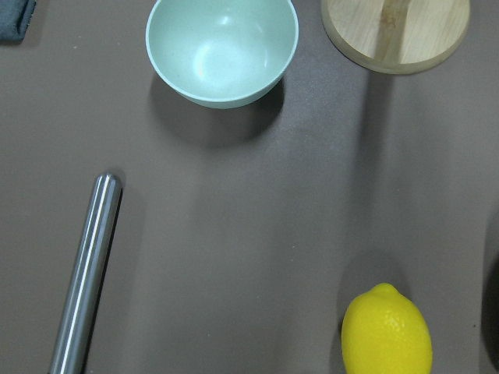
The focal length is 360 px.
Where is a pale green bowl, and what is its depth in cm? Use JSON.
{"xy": [221, 52], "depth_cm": 36.9}
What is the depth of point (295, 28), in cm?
31.4
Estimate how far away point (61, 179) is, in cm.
35.1
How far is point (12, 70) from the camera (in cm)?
38.1
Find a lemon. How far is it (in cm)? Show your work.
Location: (385, 334)
Opposite edges: (341, 328), (427, 328)
Size in pixels = 427 - 341 = 86 px
Physical size: about 6.0 cm
Distance = focal length * physical size / size in pixels = 360 * 6.0 / 86 = 25.1 cm
